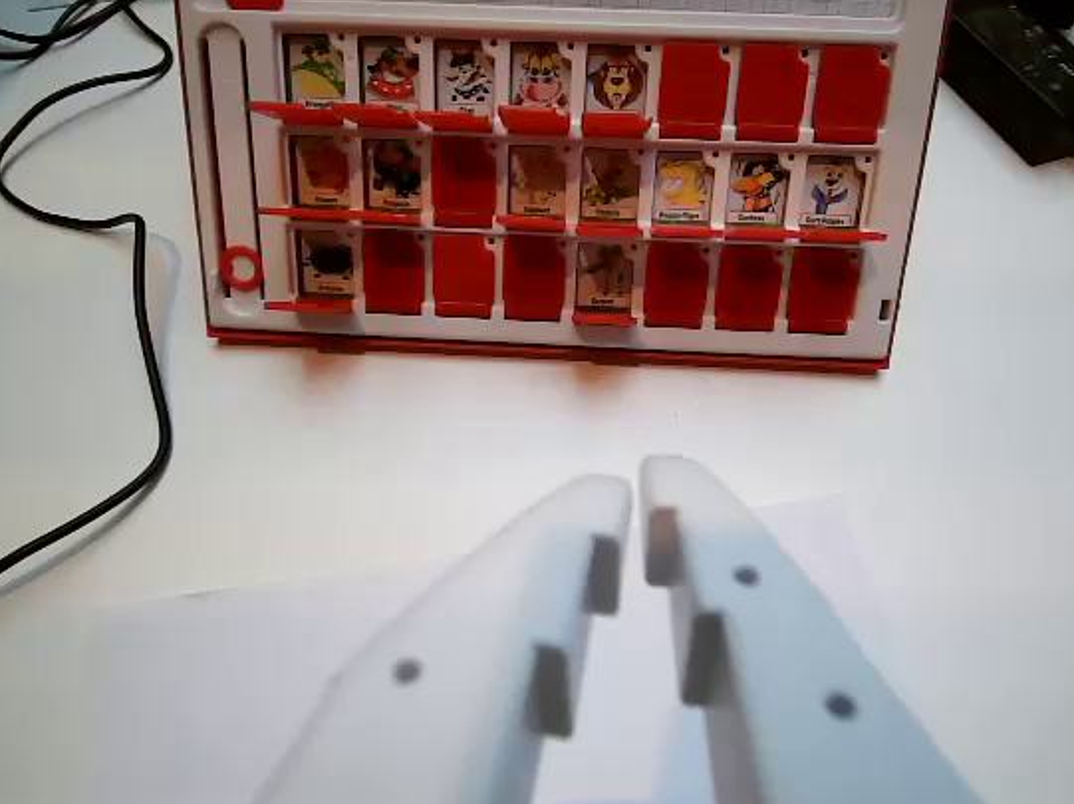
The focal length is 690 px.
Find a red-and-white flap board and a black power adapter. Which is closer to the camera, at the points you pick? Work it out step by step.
Red-and-white flap board: at (552, 340), depth ≈ 30.9 cm
Black power adapter: at (1039, 74), depth ≈ 36.8 cm
Comparison: 30.9 < 36.8
Closer to the camera: red-and-white flap board
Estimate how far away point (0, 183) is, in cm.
37.1
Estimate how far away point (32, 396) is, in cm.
30.7
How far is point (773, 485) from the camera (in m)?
0.286
